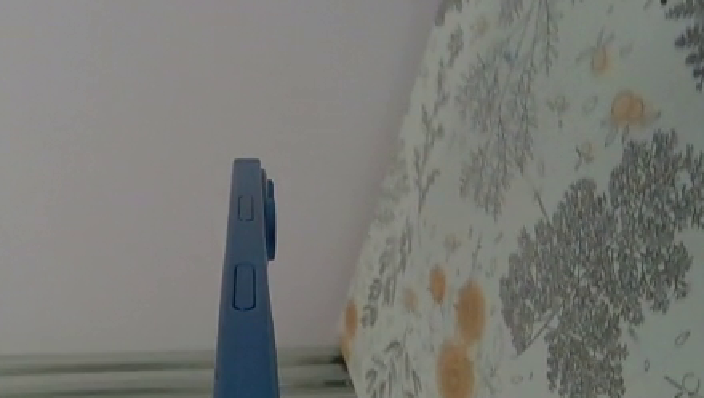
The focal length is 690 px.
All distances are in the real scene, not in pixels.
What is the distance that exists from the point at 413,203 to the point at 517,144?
0.369 feet

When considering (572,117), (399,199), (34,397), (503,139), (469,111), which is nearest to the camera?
(572,117)

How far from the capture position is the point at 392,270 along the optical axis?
0.476m

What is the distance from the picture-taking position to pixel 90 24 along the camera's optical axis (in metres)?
0.377

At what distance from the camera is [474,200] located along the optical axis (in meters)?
0.386

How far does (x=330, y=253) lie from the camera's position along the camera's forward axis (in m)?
0.540

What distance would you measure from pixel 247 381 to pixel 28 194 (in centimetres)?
39.2

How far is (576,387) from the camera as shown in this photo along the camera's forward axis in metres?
0.303

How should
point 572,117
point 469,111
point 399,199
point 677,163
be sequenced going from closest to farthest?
point 677,163, point 572,117, point 469,111, point 399,199

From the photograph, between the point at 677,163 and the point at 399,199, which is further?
the point at 399,199

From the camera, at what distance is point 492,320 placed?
0.366m

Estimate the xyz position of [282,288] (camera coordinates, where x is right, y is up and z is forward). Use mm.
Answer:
(-57, -72, 550)

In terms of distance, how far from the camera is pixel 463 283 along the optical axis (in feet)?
1.284

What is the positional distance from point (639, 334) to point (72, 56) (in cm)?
31.6

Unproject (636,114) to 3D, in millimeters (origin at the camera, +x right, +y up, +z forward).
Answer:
(104, 31, 283)

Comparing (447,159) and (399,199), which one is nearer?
(447,159)

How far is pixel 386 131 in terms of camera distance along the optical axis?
19.25 inches

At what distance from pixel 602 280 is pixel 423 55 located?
21.4 cm

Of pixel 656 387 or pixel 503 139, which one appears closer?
pixel 656 387

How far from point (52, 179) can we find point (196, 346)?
0.661ft

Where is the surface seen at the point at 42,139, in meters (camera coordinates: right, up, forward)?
(-0.191, 0.038, 0.408)

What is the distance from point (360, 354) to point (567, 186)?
25.3 centimetres

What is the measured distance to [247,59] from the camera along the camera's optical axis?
1.382ft
